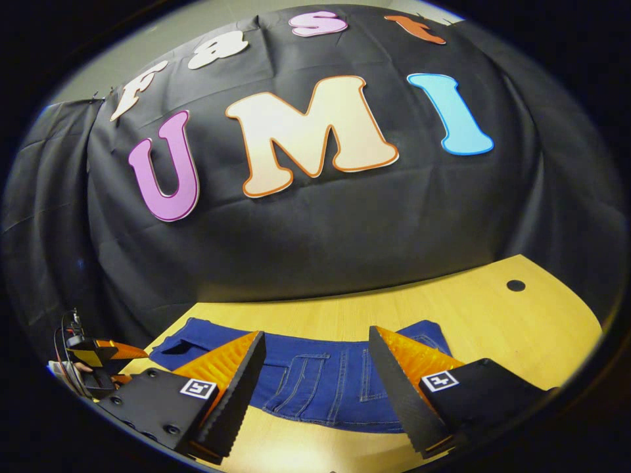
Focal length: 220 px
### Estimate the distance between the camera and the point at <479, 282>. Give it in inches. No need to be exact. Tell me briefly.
Roughly 17 in from the viewpoint.

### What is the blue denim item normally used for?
It is worn as clothing on the legs.

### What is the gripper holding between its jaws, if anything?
The gripper's jaws are open and it isn't holding anything between them.

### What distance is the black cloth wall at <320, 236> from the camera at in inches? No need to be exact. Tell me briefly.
Roughly 20 in.

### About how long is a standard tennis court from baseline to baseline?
A standard tennis court is about 23.77 metres long.

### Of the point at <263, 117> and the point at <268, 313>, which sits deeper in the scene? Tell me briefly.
That would be the point at <268, 313>.

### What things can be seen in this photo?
Jeans, a table, black cloth, colourful letters, gripper fingers

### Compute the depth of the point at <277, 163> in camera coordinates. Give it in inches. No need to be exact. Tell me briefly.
It's 18 in away.

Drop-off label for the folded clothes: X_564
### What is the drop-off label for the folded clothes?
The drop-off label for the folded clothes is X_564.

